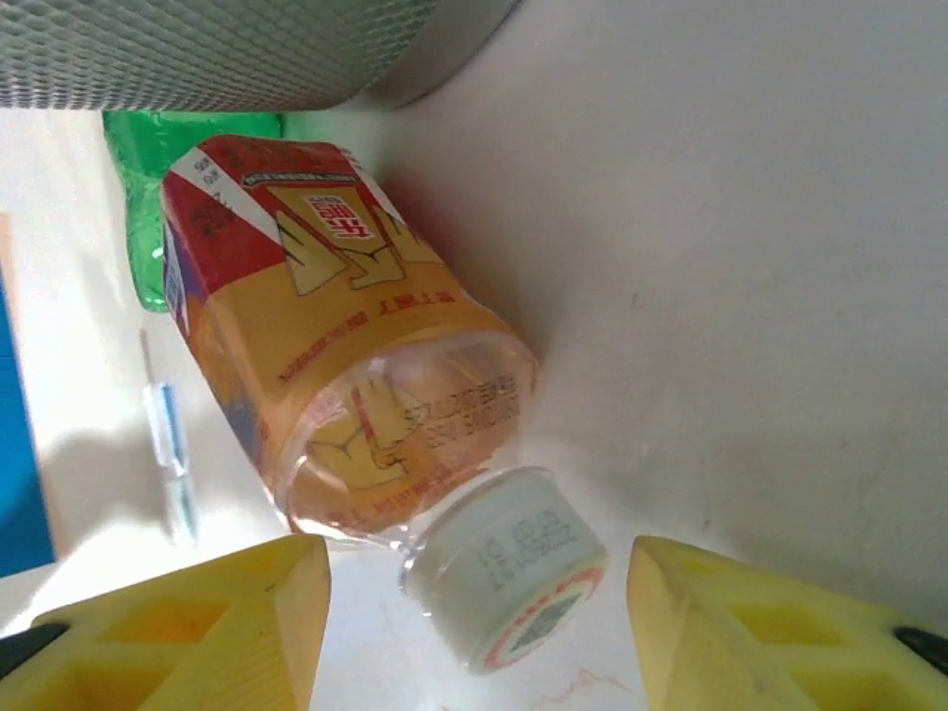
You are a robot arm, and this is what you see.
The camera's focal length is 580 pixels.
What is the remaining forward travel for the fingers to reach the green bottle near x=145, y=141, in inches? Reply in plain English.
The axial distance from the jaws to the green bottle near x=145, y=141 is 5.2 in.

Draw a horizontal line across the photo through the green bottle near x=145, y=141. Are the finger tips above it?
No.

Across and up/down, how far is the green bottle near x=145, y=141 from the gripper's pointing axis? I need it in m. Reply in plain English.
The in-plane displacement from the gripper axis to the green bottle near x=145, y=141 amounts to 0.110 m to the left and 0.050 m up.

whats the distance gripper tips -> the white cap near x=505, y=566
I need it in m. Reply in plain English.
Measured from the fingertips, the white cap near x=505, y=566 is 0.012 m away.

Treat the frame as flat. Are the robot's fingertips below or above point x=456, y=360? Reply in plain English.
The robot's fingertips appear below point x=456, y=360 in the frame.

